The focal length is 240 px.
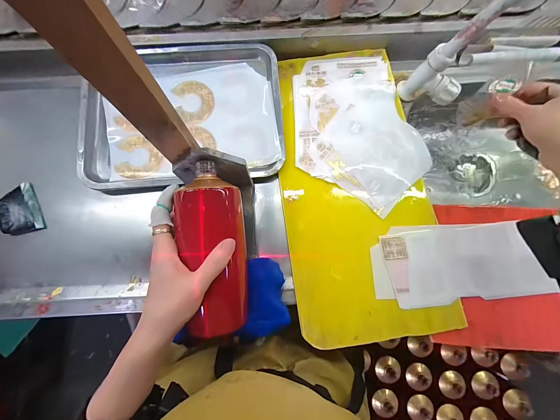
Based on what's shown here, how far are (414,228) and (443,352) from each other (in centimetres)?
62.5

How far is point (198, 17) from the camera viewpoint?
464 millimetres

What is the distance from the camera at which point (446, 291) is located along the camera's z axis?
0.36m

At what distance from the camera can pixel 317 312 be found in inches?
14.17

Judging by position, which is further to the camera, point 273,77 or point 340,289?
point 273,77

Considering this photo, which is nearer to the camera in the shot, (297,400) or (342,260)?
(297,400)

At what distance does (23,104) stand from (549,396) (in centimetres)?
152.5

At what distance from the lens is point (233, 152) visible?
0.42 meters

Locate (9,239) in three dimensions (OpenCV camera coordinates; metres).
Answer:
(-0.438, 0.048, 0.385)

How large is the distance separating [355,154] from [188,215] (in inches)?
11.52

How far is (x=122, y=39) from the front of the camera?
0.16 metres

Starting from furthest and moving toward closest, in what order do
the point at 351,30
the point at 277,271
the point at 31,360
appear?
1. the point at 31,360
2. the point at 351,30
3. the point at 277,271

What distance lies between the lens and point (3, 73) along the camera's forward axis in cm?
53.6

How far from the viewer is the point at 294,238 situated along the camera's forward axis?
1.258 feet

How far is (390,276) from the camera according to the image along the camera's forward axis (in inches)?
14.46

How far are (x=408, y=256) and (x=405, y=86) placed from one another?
1.011 feet

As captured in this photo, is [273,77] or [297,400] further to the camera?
[273,77]

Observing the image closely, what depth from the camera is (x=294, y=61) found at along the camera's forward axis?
0.47 meters

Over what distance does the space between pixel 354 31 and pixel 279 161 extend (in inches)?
10.88

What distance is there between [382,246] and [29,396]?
1.31 m

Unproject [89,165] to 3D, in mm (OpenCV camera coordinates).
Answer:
(-323, -75, 404)

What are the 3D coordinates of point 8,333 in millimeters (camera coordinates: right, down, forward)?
(-659, 301, 577)

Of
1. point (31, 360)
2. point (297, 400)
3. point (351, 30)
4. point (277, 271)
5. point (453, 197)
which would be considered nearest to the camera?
point (297, 400)
